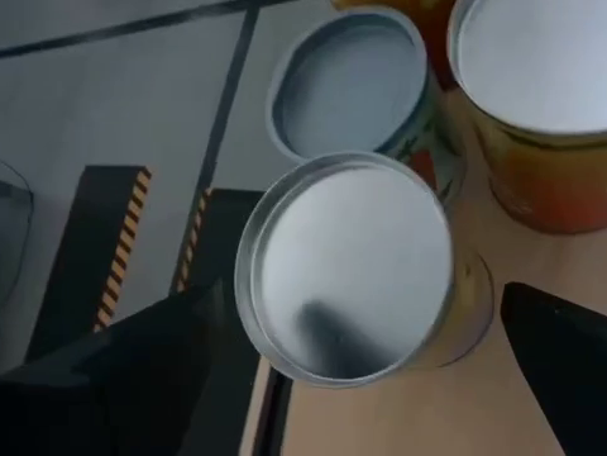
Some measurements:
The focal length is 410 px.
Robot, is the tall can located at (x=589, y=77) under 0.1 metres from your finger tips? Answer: yes
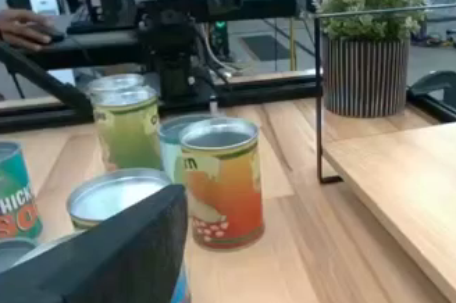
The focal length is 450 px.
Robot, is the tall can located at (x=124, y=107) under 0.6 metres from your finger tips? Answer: yes
